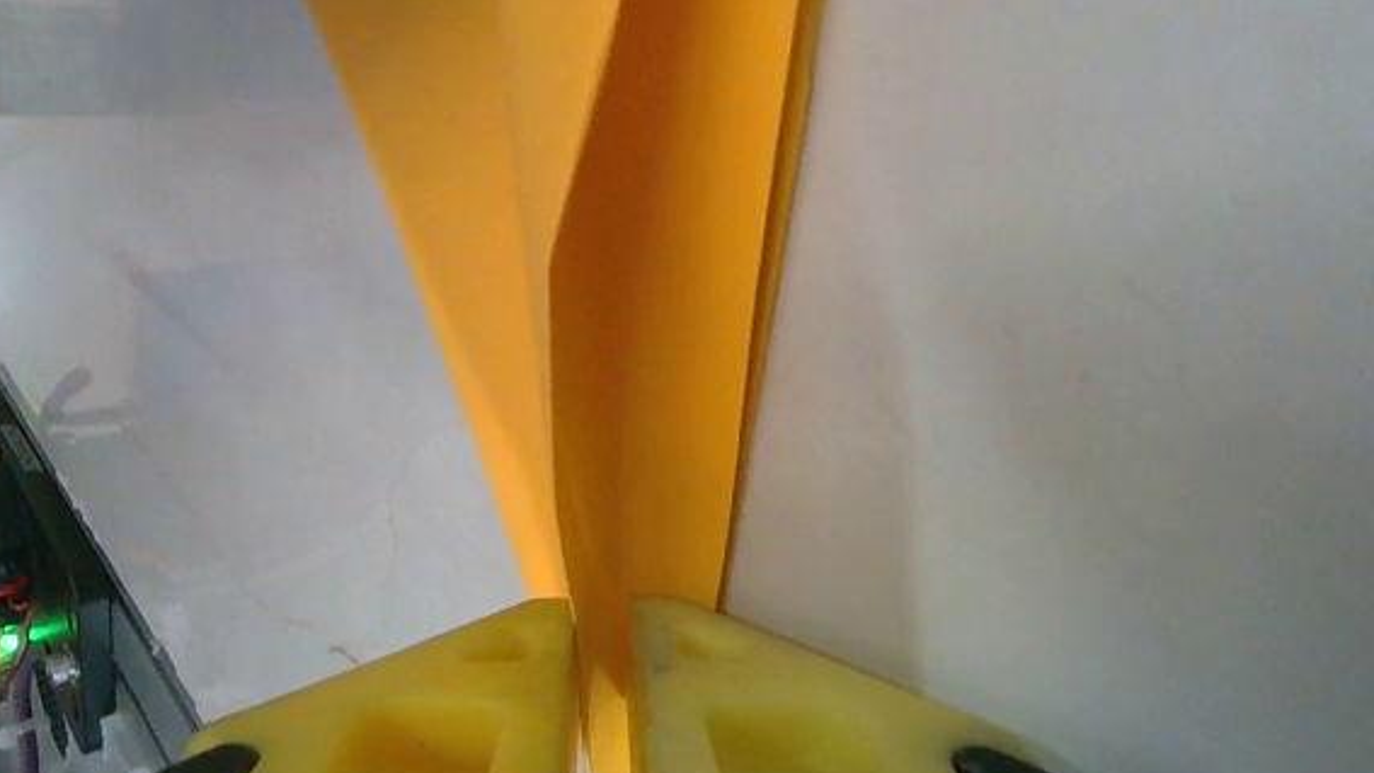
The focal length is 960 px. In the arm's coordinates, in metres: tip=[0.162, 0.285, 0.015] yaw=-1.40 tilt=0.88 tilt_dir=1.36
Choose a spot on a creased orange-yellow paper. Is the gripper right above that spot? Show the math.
Creased orange-yellow paper: at (648, 209)
Spot straight below the gripper: (614, 642)
Error right in the picture ≈ 0.001 m
Error up in the picture ≈ 0.042 m
Picture right, in the arm's axes = (cos(yaw), sin(yaw)) = (cos(-1.40), sin(-1.40)) = (0.170, -0.985)
Picture up, in the arm's axes = (-sin(yaw), cos(yaw)) = (0.985, 0.170)
Move = error right × picture right + error up × picture up = 0.001 × (0.170, -0.985) + 0.042 × (0.985, 0.170) = (0.042, 0.006) m
Target = tip + move = (0.162, 0.285) + (0.042, 0.006) = (0.204, 0.291) m
Distance to move = √(0.042² + 0.006²) = 0.042 m
Lined up (within 0.02 m)? 0.042 ≥ 0.02, so no
